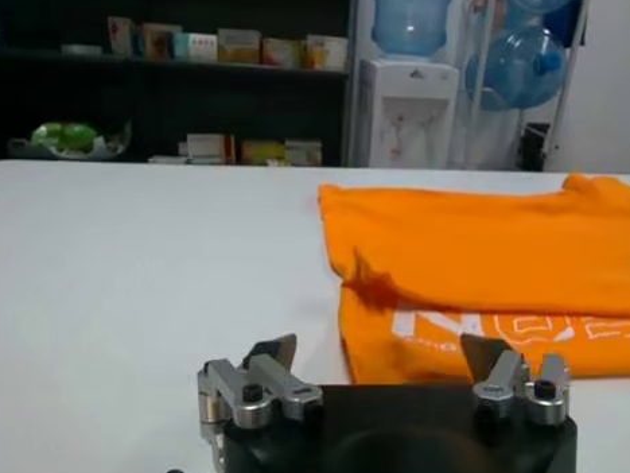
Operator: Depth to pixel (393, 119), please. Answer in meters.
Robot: 1.50m
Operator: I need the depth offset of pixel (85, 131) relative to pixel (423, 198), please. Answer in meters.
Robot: 1.11m
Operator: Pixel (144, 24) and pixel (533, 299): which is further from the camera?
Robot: pixel (144, 24)
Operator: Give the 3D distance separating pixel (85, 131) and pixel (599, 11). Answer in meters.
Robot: 2.04m
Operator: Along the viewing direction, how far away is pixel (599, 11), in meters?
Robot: 1.72m
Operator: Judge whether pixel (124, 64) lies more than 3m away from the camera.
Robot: no
